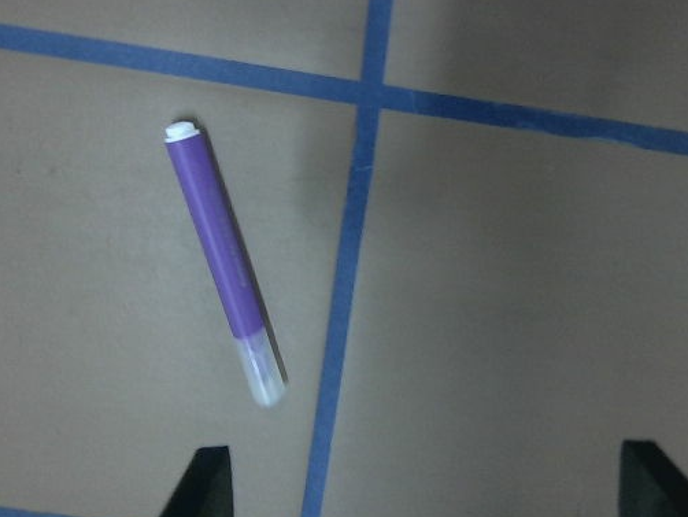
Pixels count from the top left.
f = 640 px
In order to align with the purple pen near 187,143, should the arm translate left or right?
left
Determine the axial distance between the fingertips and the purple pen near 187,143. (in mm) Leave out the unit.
115
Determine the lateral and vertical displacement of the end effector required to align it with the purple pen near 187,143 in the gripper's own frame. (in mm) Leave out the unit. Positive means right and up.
[-91, 81]
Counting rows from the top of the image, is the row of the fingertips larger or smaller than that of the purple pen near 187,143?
larger
